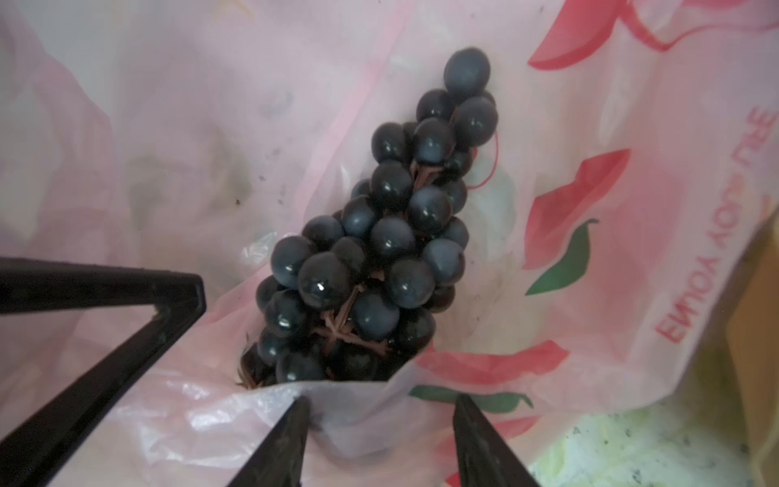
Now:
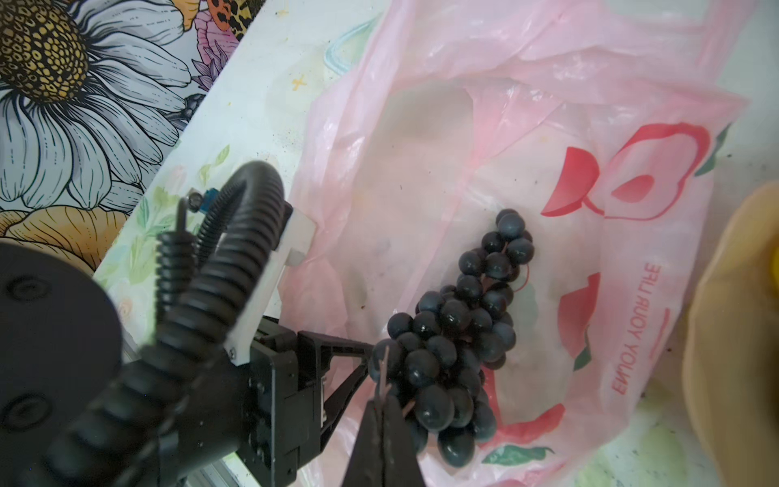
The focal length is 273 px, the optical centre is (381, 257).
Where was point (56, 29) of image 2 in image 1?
out of view
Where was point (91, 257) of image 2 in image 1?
out of view
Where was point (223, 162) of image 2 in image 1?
out of view
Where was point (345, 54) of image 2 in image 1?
out of view
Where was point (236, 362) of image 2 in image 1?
out of view
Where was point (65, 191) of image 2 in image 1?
out of view
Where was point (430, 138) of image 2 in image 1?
out of view
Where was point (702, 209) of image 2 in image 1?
out of view
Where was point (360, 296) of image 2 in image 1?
[240, 185]
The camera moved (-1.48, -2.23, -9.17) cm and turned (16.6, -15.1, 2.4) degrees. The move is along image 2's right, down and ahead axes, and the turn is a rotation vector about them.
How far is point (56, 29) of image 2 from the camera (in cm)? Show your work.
Match in image 1: out of view, so can't triangulate
Depth ≈ 31.9 cm
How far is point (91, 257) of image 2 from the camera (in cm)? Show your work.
Match in image 1: out of view, so can't triangulate
Depth ≈ 42.8 cm
